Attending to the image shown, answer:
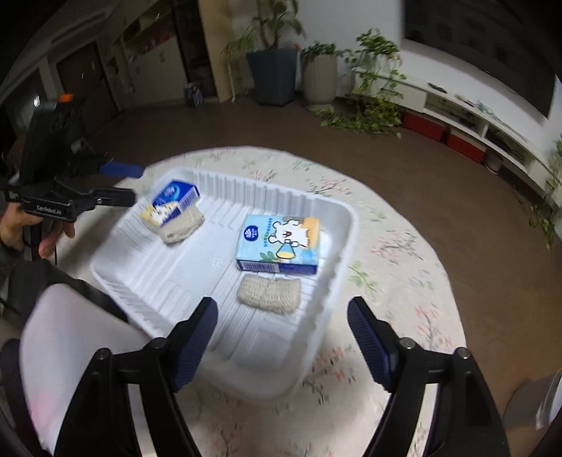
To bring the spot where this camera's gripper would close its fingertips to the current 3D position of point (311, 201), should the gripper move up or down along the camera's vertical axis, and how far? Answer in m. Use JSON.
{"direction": "up", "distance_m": 0.082}

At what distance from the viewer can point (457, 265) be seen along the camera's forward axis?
65.9 cm

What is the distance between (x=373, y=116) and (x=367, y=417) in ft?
5.088

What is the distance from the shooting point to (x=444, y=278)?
0.183 m

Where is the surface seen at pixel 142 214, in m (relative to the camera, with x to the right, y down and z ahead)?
(-0.184, -0.039, 0.239)

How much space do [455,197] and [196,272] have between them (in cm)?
123.4

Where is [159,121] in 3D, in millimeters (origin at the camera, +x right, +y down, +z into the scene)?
(-1393, -1411, 1882)

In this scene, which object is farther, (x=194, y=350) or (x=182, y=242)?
(x=182, y=242)

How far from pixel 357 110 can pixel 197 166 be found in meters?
1.547

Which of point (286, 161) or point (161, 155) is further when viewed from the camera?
point (161, 155)

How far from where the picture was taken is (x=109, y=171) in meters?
0.190

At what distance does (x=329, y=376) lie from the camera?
0.487 ft

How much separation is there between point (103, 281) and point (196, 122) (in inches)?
74.96

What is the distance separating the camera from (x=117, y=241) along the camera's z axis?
222 millimetres

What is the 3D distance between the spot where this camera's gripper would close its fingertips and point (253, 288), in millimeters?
59

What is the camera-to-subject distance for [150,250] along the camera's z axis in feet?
0.769

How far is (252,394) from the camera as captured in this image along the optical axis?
0.400 feet

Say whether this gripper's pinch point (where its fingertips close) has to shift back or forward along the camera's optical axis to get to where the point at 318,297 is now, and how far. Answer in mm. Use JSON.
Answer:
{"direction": "forward", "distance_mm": 43}

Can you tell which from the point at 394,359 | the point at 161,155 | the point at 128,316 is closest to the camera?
the point at 394,359

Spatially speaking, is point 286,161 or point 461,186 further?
point 461,186

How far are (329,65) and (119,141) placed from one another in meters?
2.409

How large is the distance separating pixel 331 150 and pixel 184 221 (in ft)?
3.554

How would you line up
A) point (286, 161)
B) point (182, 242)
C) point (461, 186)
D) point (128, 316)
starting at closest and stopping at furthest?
point (128, 316) < point (182, 242) < point (286, 161) < point (461, 186)

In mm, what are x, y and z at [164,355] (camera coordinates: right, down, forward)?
(-44, 42, 65)

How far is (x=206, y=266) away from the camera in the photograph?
0.216m

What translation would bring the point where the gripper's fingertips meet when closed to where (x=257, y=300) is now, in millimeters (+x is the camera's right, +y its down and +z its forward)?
(-22, 11, 50)

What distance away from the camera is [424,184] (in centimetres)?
91.8
